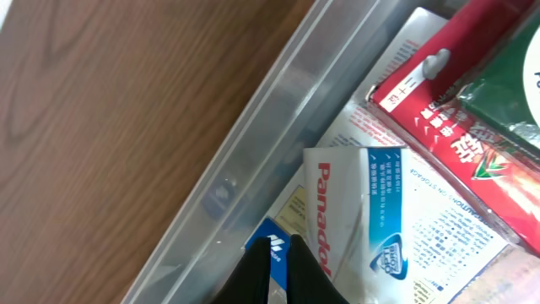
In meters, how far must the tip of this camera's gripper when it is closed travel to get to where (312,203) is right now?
0.053

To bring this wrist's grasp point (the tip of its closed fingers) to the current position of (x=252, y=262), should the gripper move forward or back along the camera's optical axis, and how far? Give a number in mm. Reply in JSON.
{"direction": "back", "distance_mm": 21}

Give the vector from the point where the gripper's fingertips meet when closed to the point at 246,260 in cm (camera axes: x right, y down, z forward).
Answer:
(-0.6, -0.4, -2.0)

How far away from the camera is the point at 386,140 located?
144 mm

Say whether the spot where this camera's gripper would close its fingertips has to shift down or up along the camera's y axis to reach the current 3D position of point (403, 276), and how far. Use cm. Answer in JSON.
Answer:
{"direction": "down", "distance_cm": 2.3}

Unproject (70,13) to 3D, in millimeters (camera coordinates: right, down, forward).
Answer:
(-214, -148, 287)

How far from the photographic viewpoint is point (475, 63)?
107 mm

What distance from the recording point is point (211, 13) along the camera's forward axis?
0.733ft

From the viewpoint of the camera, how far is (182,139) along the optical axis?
232 mm

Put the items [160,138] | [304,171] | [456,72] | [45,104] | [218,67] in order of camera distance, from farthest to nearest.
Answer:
[45,104] → [160,138] → [218,67] → [304,171] → [456,72]

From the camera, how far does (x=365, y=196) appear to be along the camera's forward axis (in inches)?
4.62

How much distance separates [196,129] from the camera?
0.746ft

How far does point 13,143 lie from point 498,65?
0.446 m

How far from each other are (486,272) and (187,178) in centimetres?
21.1

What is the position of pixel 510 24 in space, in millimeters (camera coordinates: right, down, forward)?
(89, -48, 101)

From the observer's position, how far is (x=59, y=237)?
289 mm

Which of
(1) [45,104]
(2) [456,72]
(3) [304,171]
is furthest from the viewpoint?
(1) [45,104]

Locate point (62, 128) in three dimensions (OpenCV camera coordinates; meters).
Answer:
(-0.223, -0.025, 0.289)

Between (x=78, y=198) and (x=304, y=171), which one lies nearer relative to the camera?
(x=304, y=171)

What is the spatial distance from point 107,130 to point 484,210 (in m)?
0.296

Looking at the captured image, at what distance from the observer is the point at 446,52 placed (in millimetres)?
110

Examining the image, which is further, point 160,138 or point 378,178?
point 160,138

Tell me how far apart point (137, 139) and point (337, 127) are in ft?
0.616

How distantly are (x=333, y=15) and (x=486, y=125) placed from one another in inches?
2.59

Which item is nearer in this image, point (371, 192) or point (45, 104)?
point (371, 192)

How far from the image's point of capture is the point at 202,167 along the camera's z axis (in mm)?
225

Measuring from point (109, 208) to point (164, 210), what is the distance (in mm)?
68
